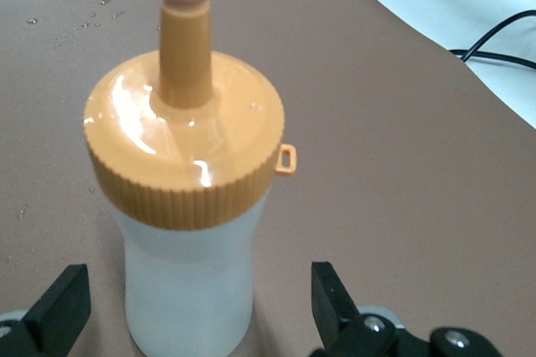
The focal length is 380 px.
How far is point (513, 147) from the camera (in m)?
0.312
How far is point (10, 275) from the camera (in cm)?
21.8
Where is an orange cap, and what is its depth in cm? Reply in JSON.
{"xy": [183, 124], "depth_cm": 9.2}
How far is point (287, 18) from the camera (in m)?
0.425
